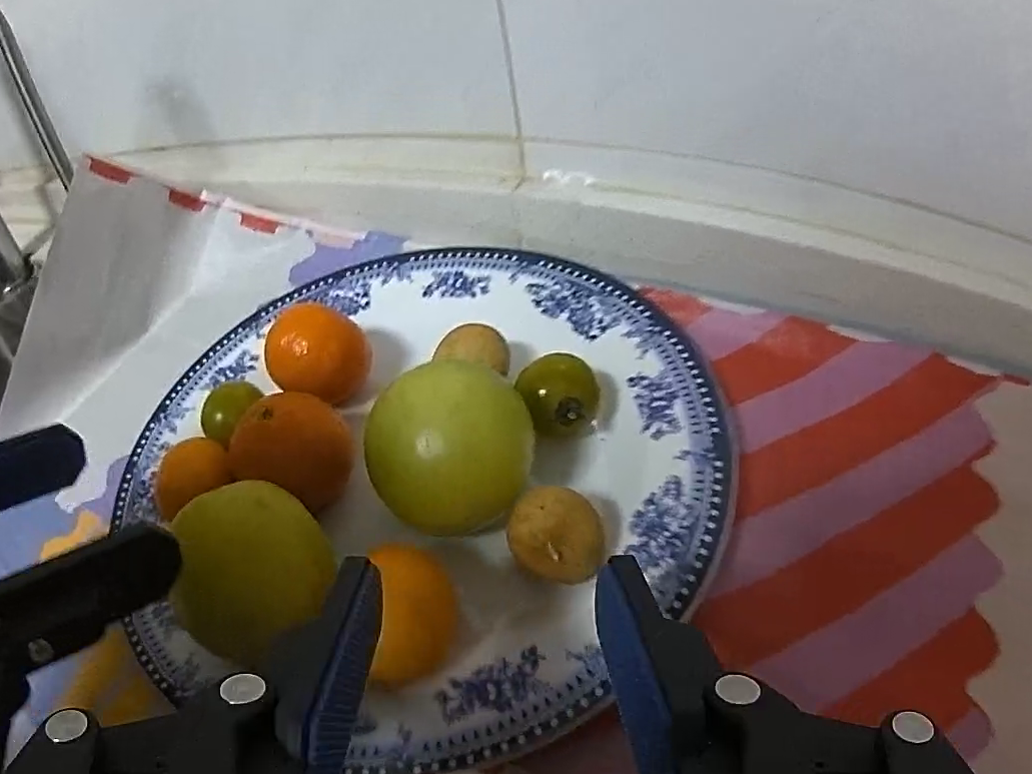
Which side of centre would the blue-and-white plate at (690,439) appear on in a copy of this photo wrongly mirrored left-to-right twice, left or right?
Right
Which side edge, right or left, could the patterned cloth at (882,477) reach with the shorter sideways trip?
Right
